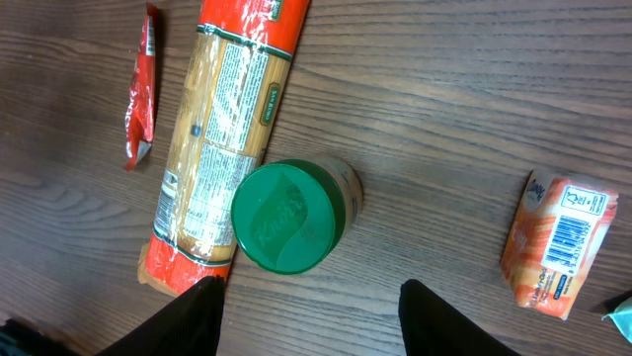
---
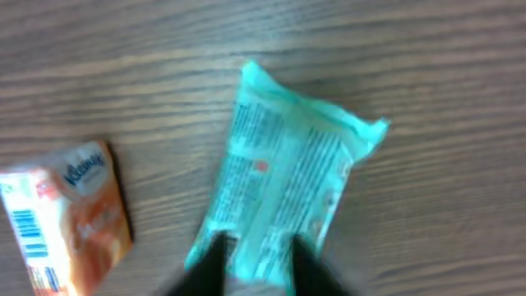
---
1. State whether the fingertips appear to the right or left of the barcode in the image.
right
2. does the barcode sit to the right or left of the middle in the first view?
right
